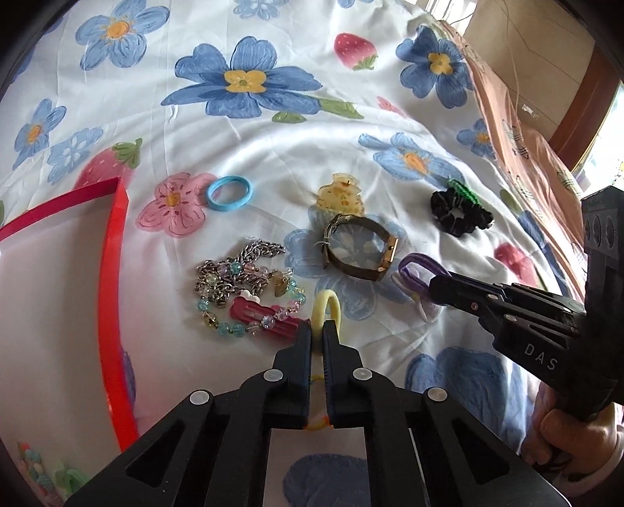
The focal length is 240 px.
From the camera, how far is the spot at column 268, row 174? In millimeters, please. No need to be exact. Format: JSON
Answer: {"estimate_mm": 213}
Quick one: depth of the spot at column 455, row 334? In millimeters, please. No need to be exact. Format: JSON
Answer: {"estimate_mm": 162}
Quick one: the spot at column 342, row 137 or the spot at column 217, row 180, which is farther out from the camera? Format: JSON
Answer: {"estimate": "spot at column 342, row 137"}
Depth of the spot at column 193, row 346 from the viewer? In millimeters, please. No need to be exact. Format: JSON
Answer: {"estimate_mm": 121}
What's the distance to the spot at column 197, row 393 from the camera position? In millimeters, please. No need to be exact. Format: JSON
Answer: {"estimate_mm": 66}
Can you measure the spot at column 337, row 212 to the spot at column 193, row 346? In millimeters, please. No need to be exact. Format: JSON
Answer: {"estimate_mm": 151}
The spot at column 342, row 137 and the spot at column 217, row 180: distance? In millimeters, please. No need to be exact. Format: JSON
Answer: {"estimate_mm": 181}
